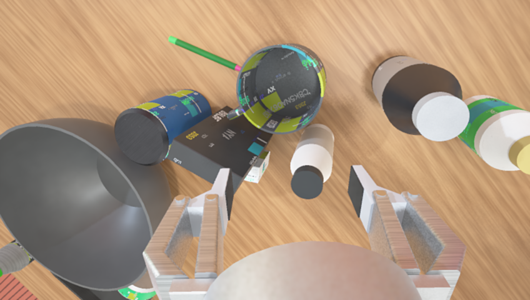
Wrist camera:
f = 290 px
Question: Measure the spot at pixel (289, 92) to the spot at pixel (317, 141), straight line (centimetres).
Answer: 8cm

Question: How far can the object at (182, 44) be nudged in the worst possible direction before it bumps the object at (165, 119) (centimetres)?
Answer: 5cm

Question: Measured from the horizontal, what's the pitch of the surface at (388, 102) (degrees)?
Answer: 66 degrees

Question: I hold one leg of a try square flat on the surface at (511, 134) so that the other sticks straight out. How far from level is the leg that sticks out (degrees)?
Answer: 32 degrees

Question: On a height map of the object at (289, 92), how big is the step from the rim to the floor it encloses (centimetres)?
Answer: 7cm

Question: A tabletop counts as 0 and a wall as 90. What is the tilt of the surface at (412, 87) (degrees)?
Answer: 66 degrees

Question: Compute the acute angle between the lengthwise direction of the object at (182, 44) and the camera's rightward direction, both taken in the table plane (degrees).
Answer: 21 degrees

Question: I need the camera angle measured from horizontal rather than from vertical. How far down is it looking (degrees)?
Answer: 64 degrees

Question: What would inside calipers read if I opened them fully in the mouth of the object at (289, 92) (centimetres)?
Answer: 9cm

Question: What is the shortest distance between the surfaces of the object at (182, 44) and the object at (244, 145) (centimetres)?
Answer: 5cm

